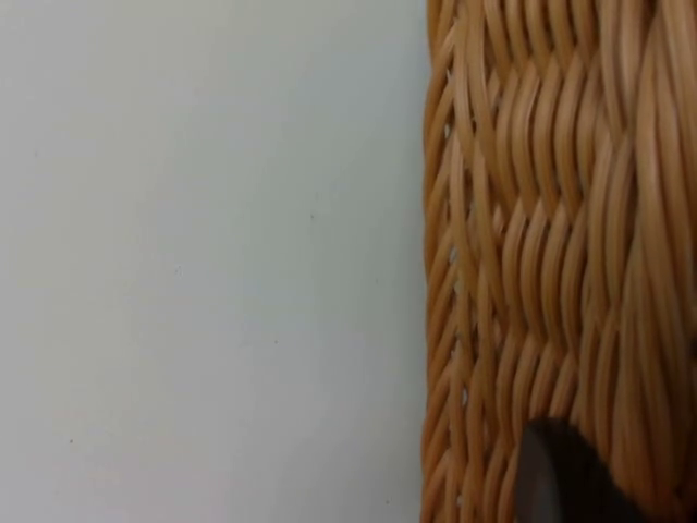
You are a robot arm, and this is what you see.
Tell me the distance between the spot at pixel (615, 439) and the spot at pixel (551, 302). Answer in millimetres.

~34 mm.

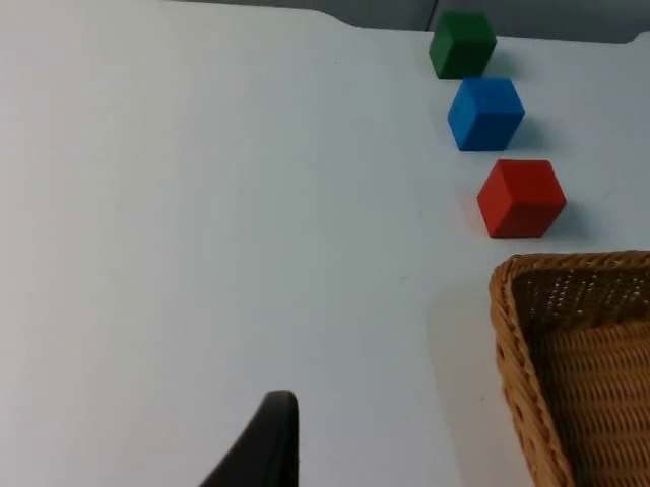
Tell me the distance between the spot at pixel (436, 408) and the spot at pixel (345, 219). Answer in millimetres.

~182 mm.

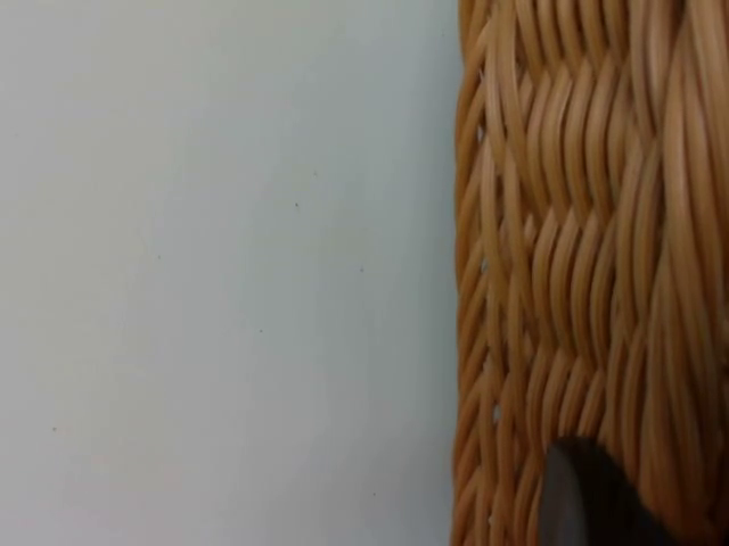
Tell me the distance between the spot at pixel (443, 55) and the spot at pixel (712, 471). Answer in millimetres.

~218 mm.

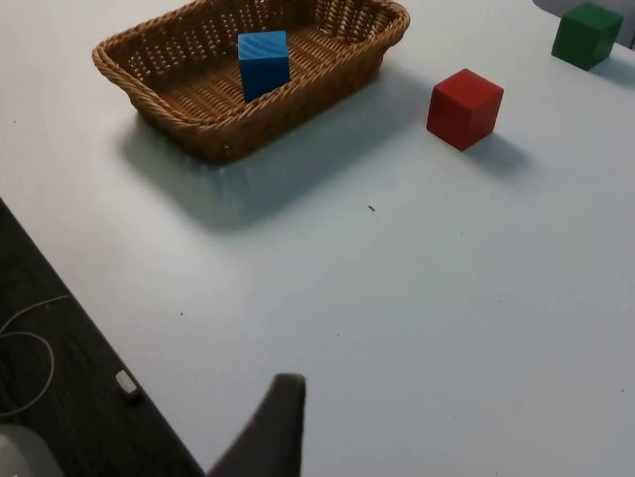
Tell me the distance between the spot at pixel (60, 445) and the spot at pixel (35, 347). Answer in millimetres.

~275 mm.

